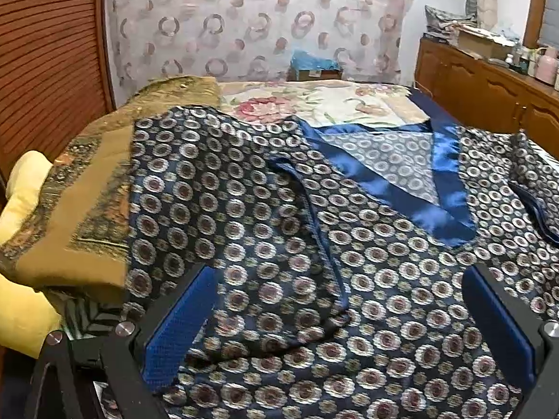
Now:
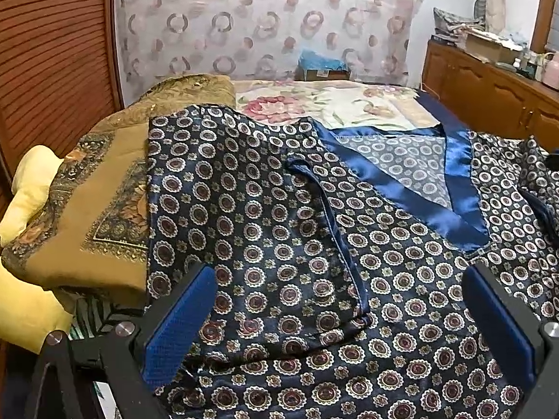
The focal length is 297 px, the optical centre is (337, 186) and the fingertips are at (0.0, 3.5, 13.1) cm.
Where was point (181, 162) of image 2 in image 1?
[163, 163]
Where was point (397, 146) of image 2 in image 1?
[383, 143]
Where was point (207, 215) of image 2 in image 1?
[188, 214]
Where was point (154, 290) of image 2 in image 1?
[134, 288]
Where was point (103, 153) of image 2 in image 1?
[91, 156]
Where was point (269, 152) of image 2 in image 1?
[252, 151]
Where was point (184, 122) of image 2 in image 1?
[168, 123]
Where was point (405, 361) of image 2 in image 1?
[387, 359]
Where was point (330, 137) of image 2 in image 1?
[315, 135]
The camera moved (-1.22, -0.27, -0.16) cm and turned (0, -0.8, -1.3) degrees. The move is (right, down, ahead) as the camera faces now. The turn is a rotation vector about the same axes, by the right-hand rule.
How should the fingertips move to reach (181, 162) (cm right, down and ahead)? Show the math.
Same point in image 1: (163, 163)
Lens distortion: too large to triangulate
Depth by eye ~ 20.2 cm
Right of the camera ~ -11.9 cm
Down from the camera ~ -1.8 cm
Offset = (right, down, depth) - fingertips = (-11.9, -1.8, 20.2) - (0.0, 3.5, 13.1) = (-11.9, -5.3, 7.1) cm
Would the fingertips close on that exact spot? no
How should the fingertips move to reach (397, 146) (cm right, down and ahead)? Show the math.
Same point in image 1: (383, 143)
Lens distortion: small
Without the rotation = (383, 143) rotated by (0, 0.8, 1.3) degrees = (388, 144)
Parallax in x = 388 - 397 = -9 px, too small to triangulate
Depth by eye ~ 36.4 cm
Right of the camera = (x - centre x) * depth / focal length = (397 - 337) * 36.4 / 297 = 7.4 cm
Down from the camera = (y - centre y) * depth / focal length = (146 - 186) * 36.4 / 297 = -4.9 cm
Offset = (right, down, depth) - fingertips = (7.4, -4.9, 36.4) - (0.0, 3.5, 13.1) = (7.4, -8.4, 23.3) cm
Would the fingertips close on that exact spot? no
